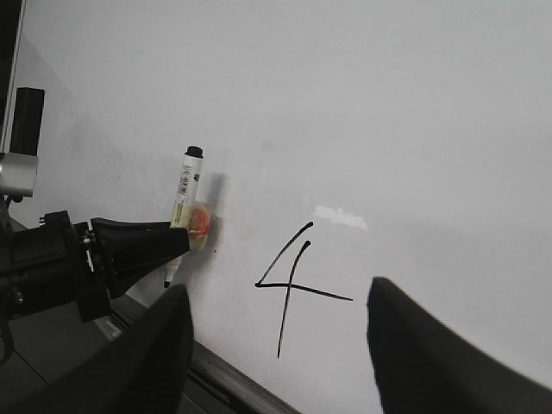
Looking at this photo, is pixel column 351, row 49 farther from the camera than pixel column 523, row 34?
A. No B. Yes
B. Yes
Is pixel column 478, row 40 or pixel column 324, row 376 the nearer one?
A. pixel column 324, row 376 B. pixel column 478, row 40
B. pixel column 478, row 40
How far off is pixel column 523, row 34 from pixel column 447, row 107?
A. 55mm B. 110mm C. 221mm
A. 55mm
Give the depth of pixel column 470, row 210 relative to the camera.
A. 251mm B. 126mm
A. 251mm
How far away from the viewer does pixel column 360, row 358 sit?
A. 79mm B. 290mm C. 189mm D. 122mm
B. 290mm
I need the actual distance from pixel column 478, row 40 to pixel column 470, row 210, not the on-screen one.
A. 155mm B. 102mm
B. 102mm
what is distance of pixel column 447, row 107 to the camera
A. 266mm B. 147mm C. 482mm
A. 266mm
